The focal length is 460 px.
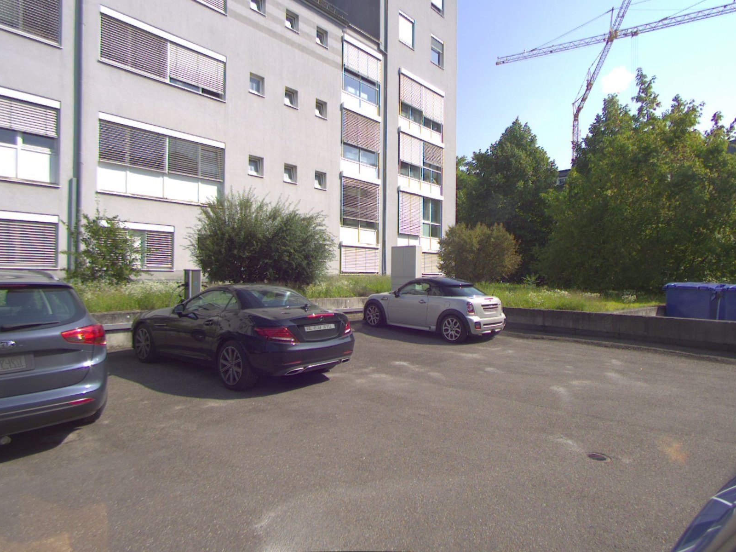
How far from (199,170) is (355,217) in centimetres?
807

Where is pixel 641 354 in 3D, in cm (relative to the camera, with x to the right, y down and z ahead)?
(510, 141, 864)

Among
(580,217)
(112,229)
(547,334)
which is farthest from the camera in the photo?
(580,217)

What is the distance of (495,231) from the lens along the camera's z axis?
21.7 metres

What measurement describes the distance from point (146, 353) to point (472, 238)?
55.5 feet

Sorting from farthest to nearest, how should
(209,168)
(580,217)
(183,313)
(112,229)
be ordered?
(580,217)
(209,168)
(112,229)
(183,313)

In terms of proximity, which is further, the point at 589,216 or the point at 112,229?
the point at 589,216

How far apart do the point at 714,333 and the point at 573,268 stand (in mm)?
10371

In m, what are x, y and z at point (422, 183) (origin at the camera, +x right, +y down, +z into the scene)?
(3.08, -5.10, 26.02)

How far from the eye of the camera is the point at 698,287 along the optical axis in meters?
12.7

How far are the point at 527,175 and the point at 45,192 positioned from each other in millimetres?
30605

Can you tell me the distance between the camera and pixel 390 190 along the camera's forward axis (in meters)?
23.7

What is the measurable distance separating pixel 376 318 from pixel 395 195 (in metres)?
13.4

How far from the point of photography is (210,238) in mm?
11880

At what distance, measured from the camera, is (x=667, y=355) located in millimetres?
8454

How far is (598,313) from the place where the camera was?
10.3 metres

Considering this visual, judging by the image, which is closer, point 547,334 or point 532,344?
point 532,344

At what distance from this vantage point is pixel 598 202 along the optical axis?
1845 cm

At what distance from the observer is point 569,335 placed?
10.2 meters

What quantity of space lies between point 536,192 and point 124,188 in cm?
2930

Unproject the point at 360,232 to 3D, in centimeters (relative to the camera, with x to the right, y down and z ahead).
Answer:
(-35, -204, 2203)

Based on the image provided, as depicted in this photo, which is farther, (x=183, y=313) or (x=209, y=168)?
(x=209, y=168)

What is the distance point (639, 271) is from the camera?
17228mm
